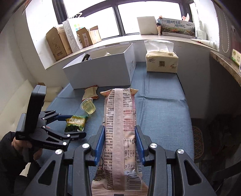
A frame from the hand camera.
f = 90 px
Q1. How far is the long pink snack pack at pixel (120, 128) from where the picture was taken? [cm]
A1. 10.8

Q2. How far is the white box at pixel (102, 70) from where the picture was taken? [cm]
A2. 30.5

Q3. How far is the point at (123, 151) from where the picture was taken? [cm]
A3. 9.2

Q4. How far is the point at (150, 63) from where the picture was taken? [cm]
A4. 33.2

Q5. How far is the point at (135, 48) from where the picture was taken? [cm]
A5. 41.9

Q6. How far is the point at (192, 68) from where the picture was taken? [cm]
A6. 37.2

